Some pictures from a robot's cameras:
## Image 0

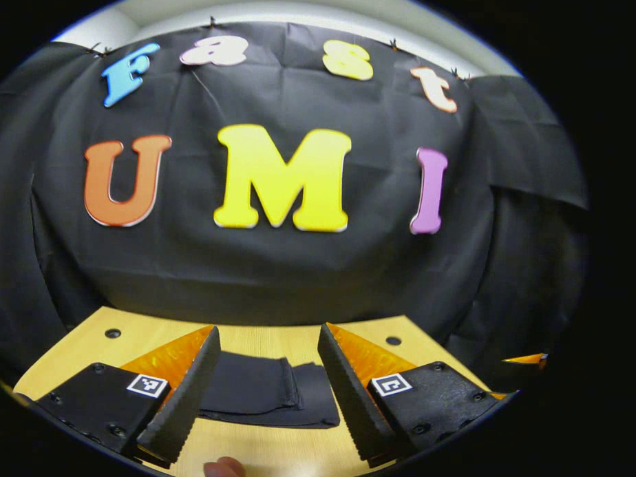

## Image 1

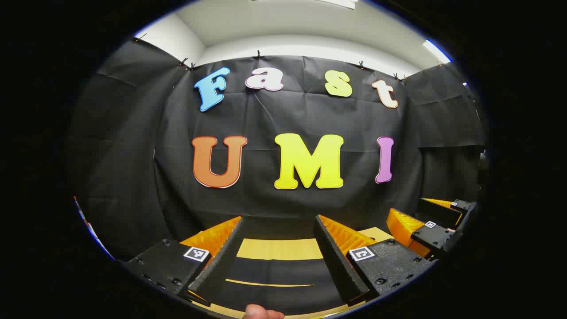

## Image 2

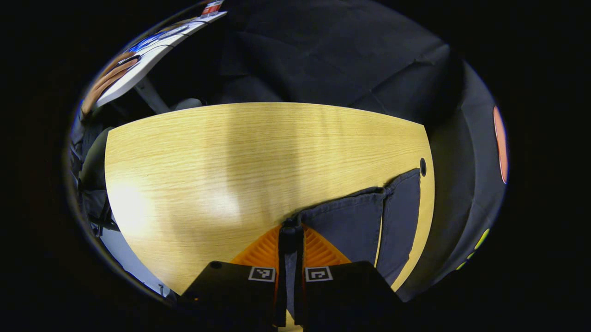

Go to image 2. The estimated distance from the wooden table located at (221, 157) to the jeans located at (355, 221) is 7 in.
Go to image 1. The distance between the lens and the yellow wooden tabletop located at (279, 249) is 22 in.
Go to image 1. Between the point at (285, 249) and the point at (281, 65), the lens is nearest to the point at (285, 249).
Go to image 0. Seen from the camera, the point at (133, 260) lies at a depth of 17 in.
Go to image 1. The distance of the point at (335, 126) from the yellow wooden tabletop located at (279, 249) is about 30 in.
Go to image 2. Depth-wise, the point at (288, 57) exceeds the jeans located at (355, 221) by 12 in.
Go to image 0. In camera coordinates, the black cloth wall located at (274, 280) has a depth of 21 in.
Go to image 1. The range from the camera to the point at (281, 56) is 29 in.
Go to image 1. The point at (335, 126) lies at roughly 27 in from the camera.
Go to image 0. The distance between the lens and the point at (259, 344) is 21 in.
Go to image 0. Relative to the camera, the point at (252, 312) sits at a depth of 22 in.
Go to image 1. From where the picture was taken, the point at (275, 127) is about 27 in away.
